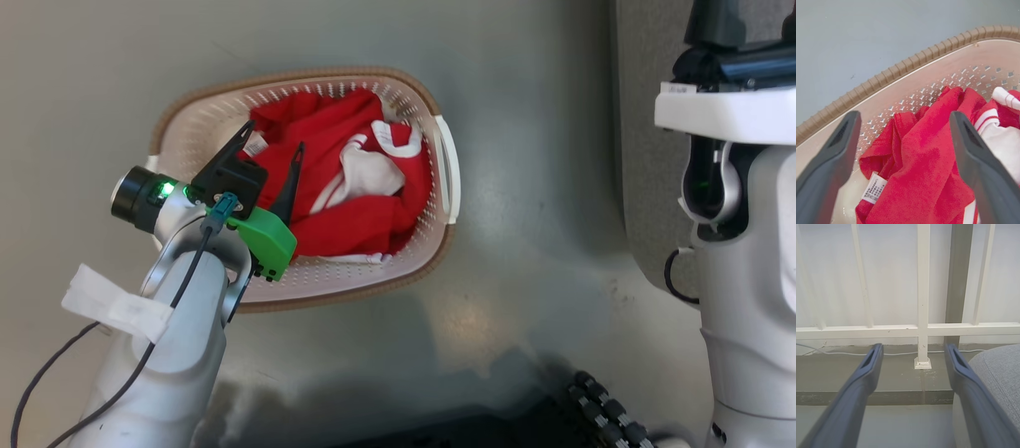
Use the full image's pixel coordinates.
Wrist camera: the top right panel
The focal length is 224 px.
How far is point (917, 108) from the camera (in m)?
0.228
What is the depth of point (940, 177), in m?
0.174
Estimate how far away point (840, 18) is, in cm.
37.8
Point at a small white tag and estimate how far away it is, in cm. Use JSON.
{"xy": [874, 187], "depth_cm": 21.3}
